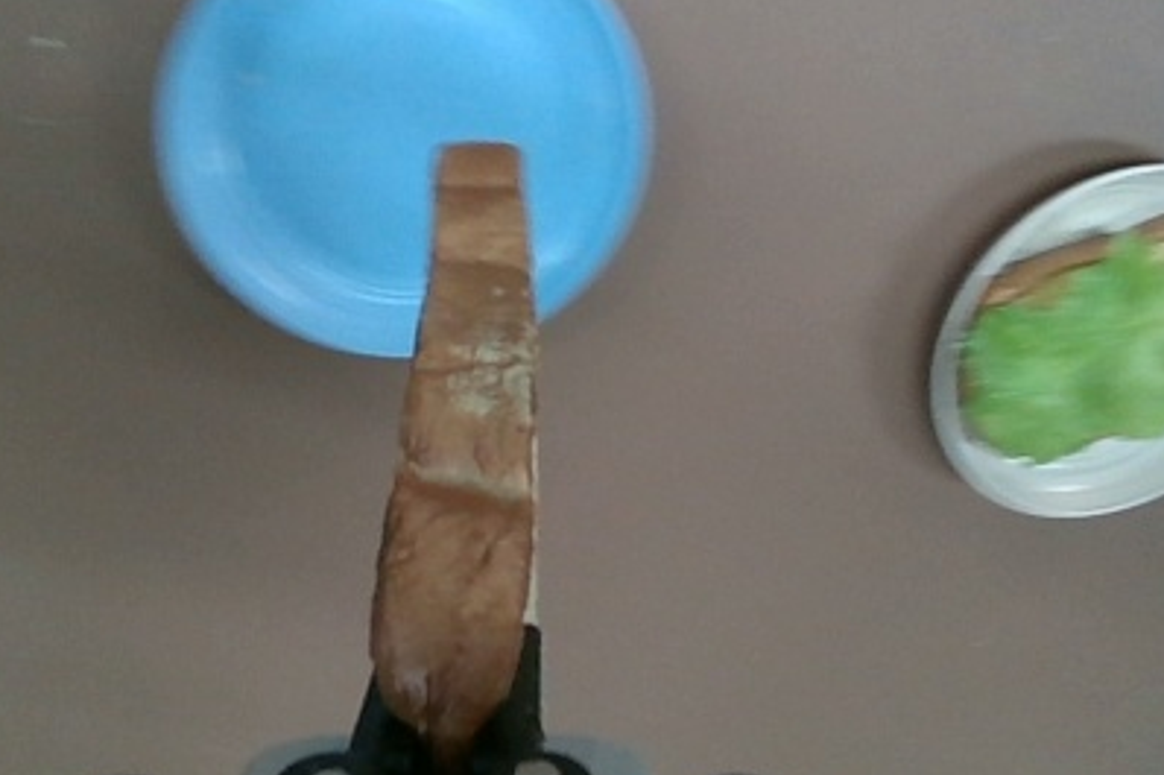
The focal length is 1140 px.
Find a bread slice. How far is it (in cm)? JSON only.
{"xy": [457, 519], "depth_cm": 14.3}
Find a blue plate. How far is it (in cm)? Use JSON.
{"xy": [381, 30], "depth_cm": 47.9}
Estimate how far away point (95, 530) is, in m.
0.552
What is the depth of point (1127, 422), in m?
0.601
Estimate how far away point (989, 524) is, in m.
0.643
